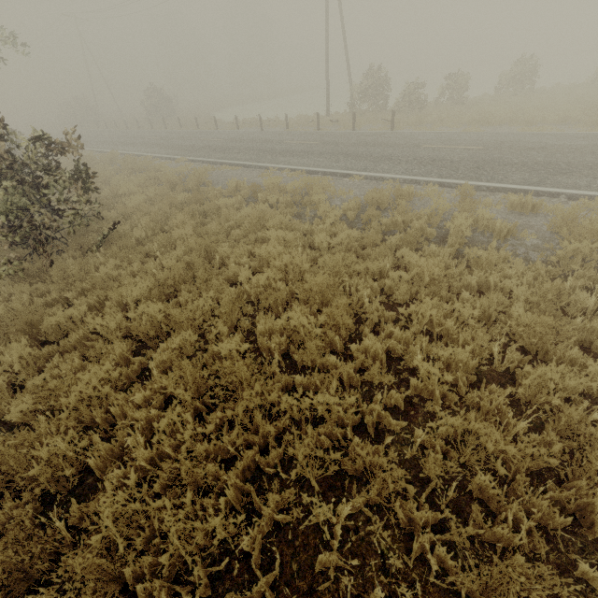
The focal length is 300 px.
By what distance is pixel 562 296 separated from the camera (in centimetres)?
448

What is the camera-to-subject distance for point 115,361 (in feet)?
15.1

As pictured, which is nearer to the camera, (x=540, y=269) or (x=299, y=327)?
(x=299, y=327)

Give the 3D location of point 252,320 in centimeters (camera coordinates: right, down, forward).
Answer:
(-82, 39, 532)

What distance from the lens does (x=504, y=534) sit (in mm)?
2477

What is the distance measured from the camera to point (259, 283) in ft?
18.9

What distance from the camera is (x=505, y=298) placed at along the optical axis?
4.86m

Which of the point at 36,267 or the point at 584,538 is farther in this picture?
the point at 36,267

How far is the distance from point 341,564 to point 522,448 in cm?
193

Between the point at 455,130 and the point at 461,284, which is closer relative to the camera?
the point at 461,284

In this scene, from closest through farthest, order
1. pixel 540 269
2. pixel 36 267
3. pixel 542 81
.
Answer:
pixel 540 269, pixel 36 267, pixel 542 81

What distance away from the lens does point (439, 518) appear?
271 cm

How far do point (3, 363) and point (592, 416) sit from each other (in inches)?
321

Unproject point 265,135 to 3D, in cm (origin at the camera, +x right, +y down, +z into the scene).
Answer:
(-209, -1033, 1884)

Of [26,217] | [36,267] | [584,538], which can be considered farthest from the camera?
[36,267]

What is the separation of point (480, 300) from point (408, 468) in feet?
9.17

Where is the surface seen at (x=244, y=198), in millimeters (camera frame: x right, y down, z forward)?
(-1901, -3493, 10398)

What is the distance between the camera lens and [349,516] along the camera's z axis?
9.68 feet

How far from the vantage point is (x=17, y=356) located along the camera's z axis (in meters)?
4.53

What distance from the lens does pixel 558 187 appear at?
782 centimetres

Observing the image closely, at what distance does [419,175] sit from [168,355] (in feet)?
30.5
